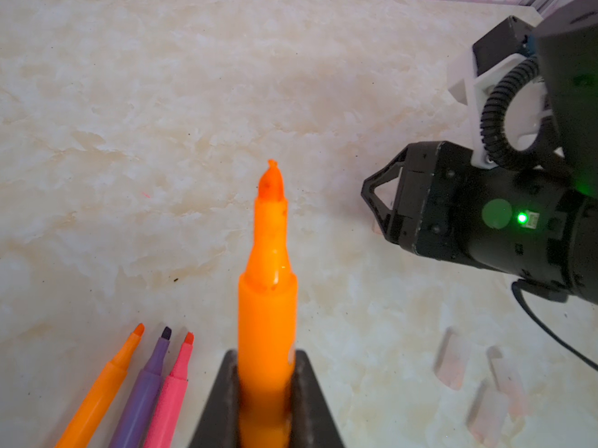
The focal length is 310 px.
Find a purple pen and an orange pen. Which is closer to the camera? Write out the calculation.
Purple pen: at (137, 413), depth ≈ 18.2 cm
Orange pen: at (267, 282), depth ≈ 6.9 cm
Comparison: 6.9 < 18.2
Closer to the camera: orange pen
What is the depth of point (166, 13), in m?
0.358
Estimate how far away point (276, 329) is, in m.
0.070
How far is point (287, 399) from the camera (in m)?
0.072
